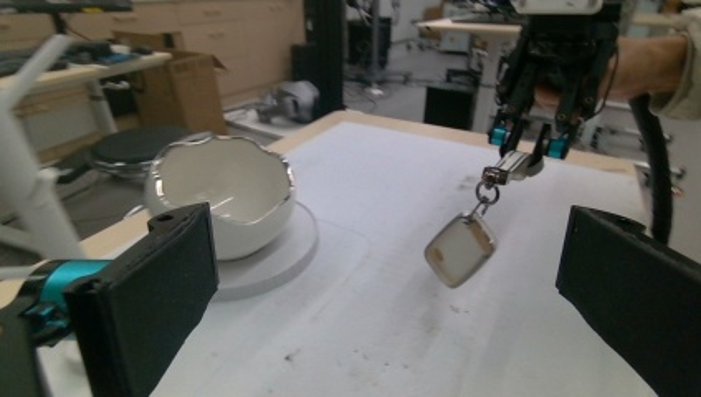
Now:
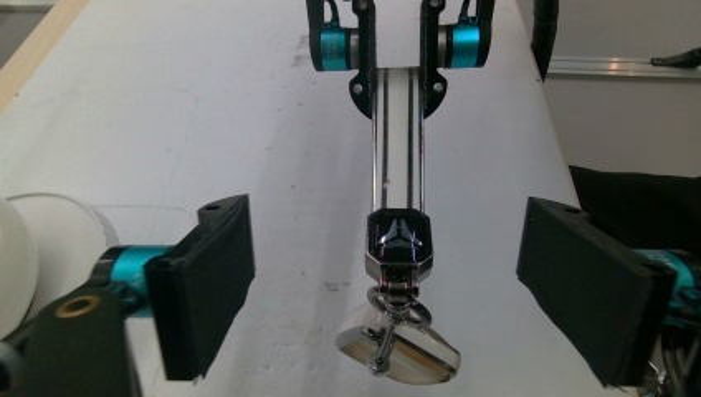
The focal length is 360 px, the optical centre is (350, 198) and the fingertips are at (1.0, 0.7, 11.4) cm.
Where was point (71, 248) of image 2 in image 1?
[295, 230]
